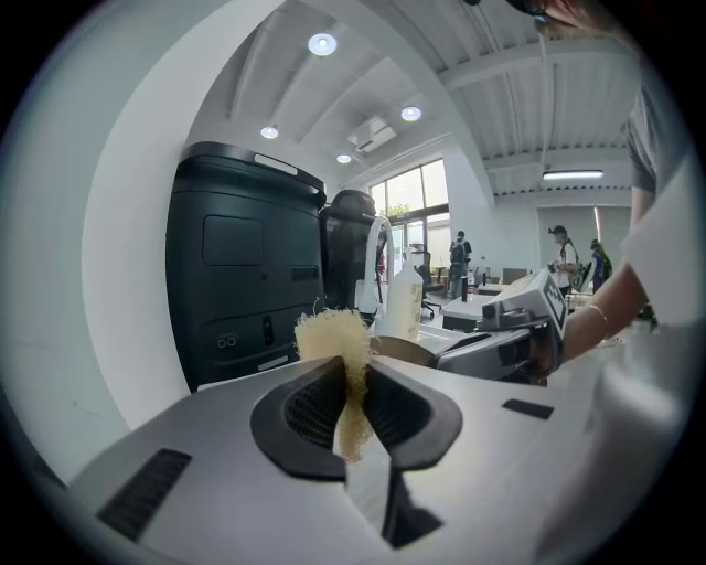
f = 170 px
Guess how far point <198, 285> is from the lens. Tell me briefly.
11.9 inches or so.
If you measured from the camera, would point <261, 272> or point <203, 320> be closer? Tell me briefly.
Point <203, 320>, by the look of it.
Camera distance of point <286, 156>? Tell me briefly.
Estimated at 168.4 inches.
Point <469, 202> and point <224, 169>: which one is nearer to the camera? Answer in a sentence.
It looks like point <224, 169> is nearer.
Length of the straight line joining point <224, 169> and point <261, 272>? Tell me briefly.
11.3 inches
